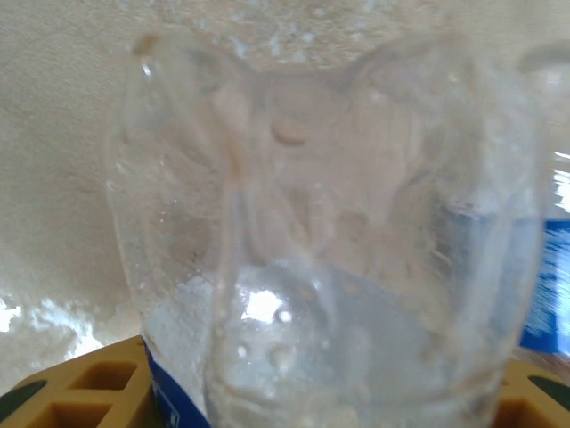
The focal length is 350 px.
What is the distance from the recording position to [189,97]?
103 mm

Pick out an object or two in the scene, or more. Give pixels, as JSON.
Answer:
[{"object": "clear bottle", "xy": [338, 250]}]

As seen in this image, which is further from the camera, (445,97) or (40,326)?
(445,97)

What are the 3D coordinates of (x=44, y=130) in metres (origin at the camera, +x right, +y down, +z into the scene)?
(-0.064, -0.022, 0.092)

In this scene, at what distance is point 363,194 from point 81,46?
99mm

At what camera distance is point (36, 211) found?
0.10 metres

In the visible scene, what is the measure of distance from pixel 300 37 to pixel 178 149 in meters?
0.05

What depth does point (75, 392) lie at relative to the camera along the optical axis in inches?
2.37

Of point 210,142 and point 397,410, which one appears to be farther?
point 210,142

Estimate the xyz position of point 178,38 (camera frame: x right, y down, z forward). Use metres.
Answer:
(-0.030, -0.050, 0.099)

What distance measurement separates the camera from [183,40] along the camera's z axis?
9.9cm

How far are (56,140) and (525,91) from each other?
0.576 ft

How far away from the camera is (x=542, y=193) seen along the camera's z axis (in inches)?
6.02

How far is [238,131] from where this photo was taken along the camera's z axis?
0.358 ft

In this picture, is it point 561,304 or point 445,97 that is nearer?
point 561,304

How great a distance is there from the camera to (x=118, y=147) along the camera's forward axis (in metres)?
0.10

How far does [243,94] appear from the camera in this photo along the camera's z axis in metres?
0.11
